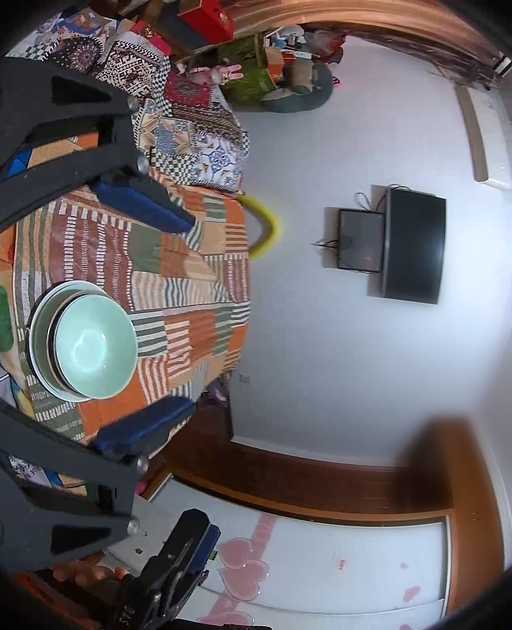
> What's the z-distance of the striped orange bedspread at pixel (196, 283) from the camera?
27.9 inches
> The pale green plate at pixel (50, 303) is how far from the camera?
9.8 inches
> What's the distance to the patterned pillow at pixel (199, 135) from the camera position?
25.4 inches
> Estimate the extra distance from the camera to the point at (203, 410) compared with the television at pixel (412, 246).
30.4 inches
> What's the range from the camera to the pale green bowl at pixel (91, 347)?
12.2 inches
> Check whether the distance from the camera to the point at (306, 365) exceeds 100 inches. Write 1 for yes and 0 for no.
0
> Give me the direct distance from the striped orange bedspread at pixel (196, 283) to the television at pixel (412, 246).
52.9 inches
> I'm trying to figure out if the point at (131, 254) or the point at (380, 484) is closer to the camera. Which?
The point at (131, 254)
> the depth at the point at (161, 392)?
21.6 inches
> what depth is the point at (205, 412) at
81.6 inches
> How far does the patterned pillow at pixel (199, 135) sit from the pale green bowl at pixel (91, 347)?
29.6 inches
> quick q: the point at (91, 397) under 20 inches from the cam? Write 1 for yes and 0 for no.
1
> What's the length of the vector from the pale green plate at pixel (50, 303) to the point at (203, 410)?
78.6 inches
